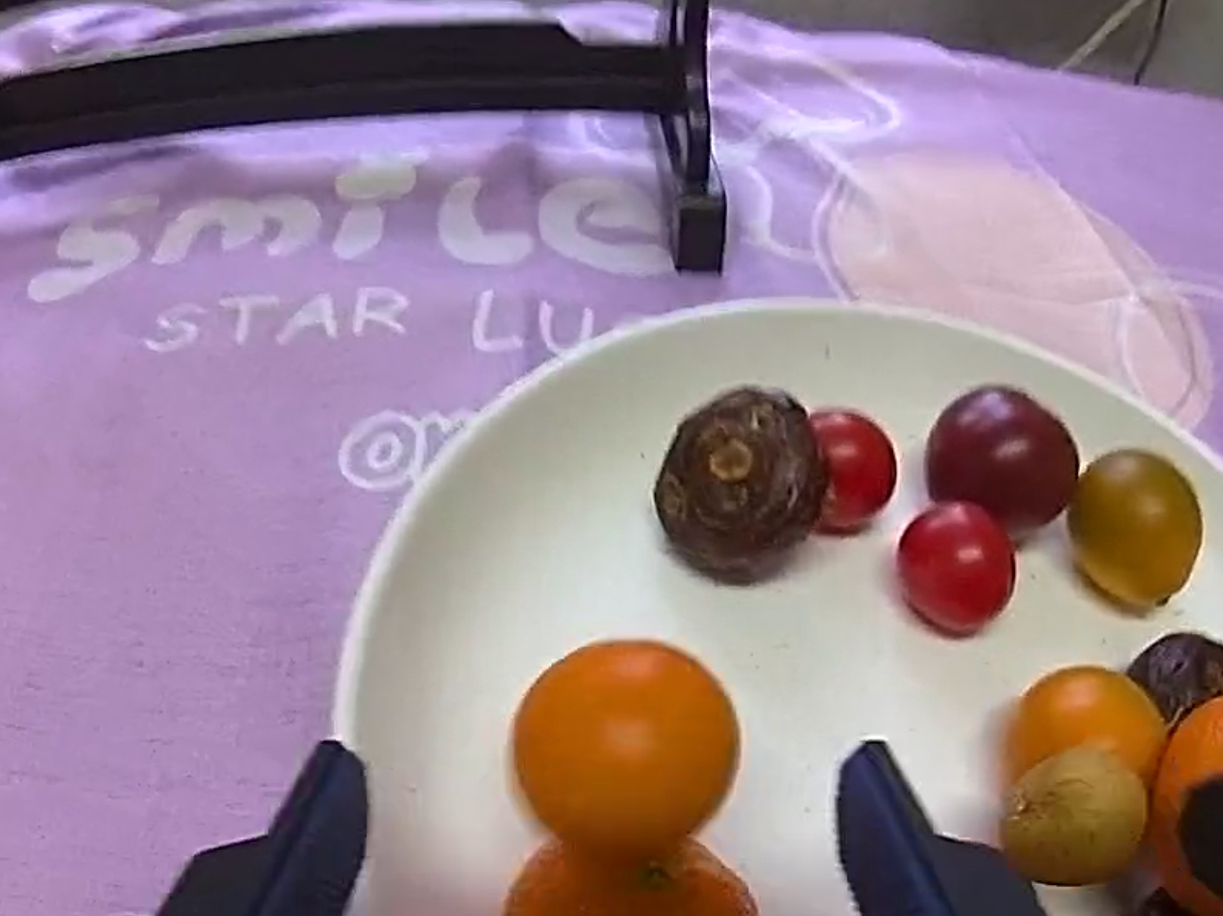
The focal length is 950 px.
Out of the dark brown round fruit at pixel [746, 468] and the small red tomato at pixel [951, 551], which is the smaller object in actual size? The small red tomato.
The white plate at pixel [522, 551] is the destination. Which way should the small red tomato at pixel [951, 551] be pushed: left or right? Left.
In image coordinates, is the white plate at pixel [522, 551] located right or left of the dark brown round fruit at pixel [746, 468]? Left.
